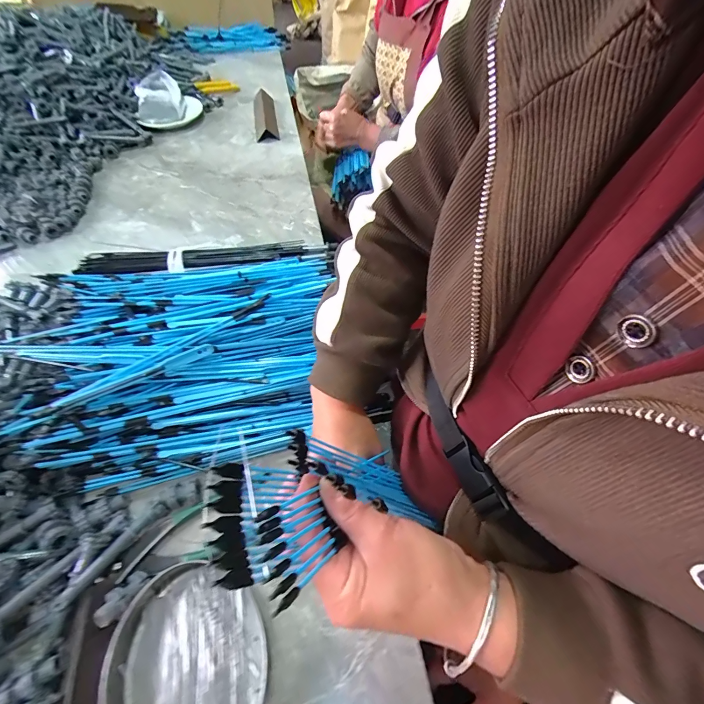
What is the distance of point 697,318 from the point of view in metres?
0.106

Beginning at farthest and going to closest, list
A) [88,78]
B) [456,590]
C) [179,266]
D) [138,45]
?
[138,45]
[88,78]
[179,266]
[456,590]

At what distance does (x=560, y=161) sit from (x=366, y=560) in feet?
0.667

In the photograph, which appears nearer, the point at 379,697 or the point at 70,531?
the point at 379,697

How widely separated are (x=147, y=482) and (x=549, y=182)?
407 millimetres

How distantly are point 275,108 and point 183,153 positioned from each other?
0.248 m

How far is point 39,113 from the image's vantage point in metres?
0.741

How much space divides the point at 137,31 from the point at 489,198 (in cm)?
140.3

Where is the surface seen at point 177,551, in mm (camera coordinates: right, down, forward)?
(-162, 185, 328)

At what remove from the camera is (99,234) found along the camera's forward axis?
0.598m

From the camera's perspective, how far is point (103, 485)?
34.5cm

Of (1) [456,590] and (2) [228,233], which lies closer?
(1) [456,590]

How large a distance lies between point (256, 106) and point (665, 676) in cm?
109.7

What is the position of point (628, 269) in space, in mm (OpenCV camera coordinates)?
(93, -28, 118)

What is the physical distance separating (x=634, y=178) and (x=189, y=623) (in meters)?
0.404

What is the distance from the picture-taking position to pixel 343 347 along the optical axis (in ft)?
1.008

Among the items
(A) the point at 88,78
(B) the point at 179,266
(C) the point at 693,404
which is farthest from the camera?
(A) the point at 88,78

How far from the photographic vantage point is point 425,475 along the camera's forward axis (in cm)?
30.1

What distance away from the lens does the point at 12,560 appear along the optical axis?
0.297m

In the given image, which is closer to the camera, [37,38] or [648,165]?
[648,165]

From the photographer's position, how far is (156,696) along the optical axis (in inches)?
10.61

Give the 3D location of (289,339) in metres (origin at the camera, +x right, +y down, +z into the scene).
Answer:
(-0.070, -0.014, 0.397)

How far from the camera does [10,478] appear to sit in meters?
0.323
